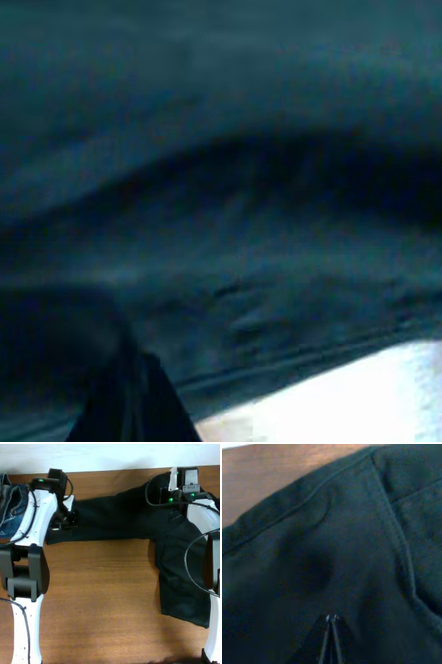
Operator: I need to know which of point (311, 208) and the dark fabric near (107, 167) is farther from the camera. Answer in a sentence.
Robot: That would be point (311, 208).
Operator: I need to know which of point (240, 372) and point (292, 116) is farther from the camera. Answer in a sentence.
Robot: That would be point (240, 372).
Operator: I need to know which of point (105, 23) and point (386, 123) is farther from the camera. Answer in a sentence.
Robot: That would be point (386, 123).
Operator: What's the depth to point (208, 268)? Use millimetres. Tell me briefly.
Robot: Depth: 122 millimetres.
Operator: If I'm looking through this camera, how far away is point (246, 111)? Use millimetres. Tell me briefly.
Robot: Maybe 107 millimetres.
